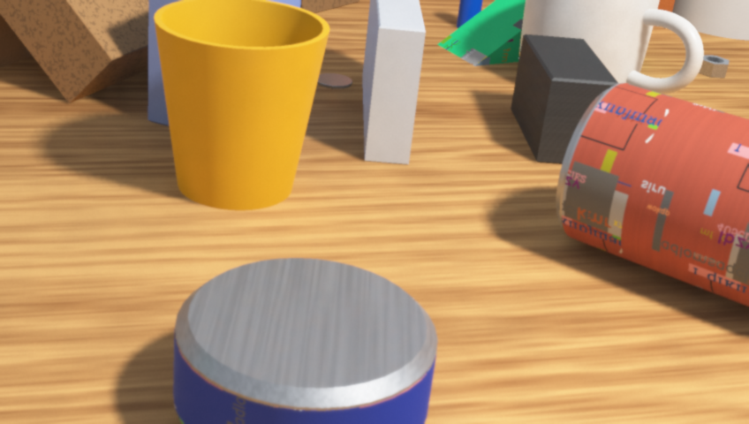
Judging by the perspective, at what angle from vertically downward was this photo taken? 64 deg
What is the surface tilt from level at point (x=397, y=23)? 1 deg
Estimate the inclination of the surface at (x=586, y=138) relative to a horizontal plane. 56 deg
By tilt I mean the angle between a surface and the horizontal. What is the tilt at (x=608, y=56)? 87 deg
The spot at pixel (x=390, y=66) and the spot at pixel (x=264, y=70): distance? 3.8 in
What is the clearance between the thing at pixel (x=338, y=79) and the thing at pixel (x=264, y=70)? 4.9 in
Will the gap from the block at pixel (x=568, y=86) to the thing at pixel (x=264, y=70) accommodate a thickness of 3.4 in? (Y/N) Y
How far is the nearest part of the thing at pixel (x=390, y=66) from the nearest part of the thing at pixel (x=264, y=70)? 1.4 in
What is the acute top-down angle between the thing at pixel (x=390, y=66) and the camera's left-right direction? 89 deg
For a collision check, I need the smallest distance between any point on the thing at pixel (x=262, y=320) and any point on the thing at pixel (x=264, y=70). 3.8 in
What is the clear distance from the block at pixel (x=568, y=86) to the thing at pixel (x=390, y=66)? 2.6 in
